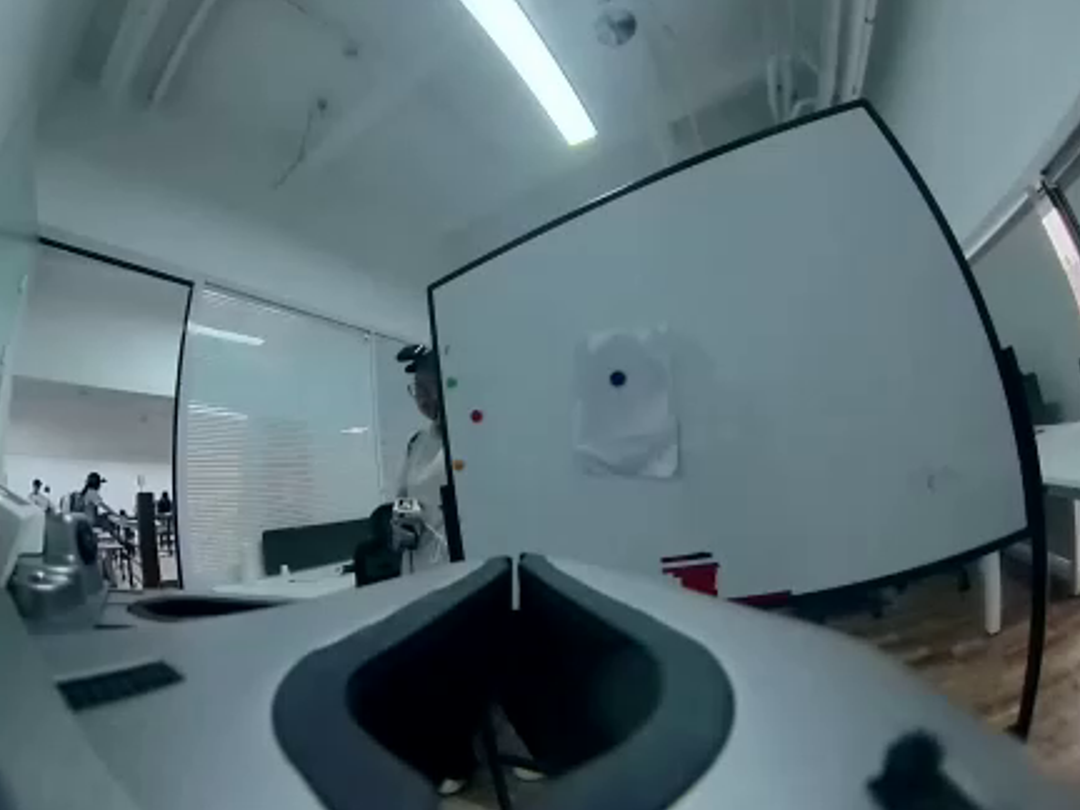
The paper has a width of 19.2 centimeters.
The estimated length of the paper is 29.0 centimeters.
The distance between the camera and the ceiling strip light at pixel (521, 38) comes out to 135.5 centimeters.
Judging by eye, the whiteboard is 49.8 centimeters from the camera.
